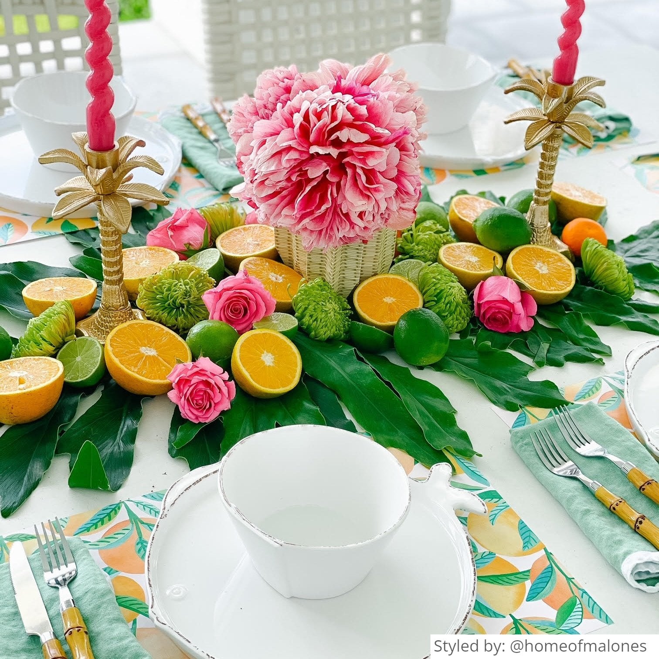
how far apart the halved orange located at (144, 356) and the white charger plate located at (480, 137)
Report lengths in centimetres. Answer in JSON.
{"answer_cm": 67.3}
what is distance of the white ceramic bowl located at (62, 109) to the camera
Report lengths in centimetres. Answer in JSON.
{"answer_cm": 149.2}
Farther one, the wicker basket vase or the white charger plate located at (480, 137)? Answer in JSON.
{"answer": "white charger plate"}
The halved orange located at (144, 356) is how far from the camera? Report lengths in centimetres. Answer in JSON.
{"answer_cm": 115.6}
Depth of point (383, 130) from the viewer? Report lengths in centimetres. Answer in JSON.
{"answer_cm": 114.2}
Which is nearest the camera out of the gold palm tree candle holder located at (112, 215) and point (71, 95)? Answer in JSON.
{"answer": "gold palm tree candle holder located at (112, 215)"}
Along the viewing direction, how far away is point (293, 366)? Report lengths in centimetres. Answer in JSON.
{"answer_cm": 116.3}
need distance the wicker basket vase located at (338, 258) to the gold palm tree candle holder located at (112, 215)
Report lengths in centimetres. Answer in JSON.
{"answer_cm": 23.6}
